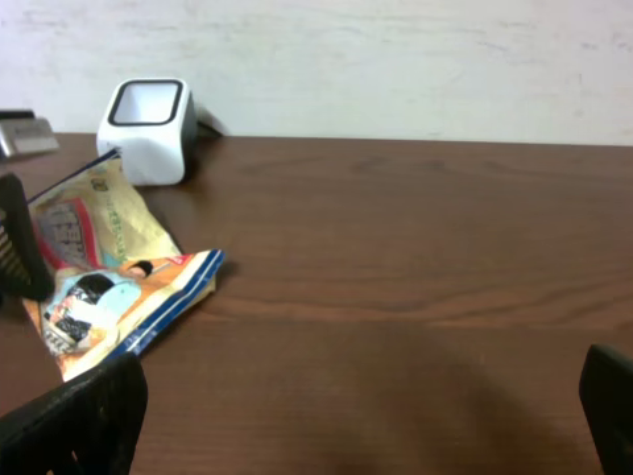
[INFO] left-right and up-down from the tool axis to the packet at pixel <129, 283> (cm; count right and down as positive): (-15, 8)
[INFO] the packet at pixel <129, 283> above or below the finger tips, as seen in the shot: above
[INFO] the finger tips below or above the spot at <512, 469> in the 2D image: above
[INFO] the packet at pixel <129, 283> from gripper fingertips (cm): 24
